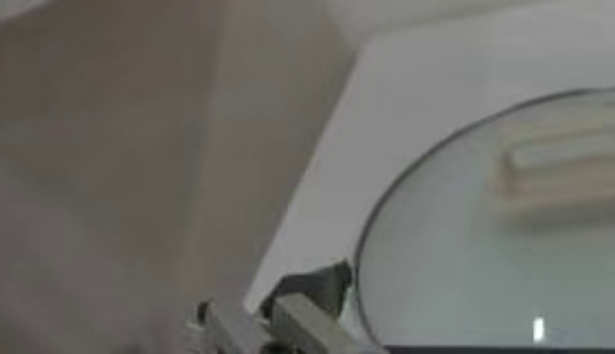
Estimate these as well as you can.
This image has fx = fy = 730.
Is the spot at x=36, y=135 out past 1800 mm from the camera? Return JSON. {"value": false}
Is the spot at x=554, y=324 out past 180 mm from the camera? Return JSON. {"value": true}
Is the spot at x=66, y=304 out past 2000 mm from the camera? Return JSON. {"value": false}
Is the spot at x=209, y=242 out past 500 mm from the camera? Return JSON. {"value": true}
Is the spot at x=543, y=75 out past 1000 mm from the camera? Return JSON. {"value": false}
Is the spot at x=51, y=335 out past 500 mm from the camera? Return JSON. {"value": true}
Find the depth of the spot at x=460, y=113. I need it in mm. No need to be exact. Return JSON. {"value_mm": 558}
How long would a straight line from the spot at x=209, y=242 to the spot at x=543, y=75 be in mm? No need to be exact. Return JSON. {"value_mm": 581}
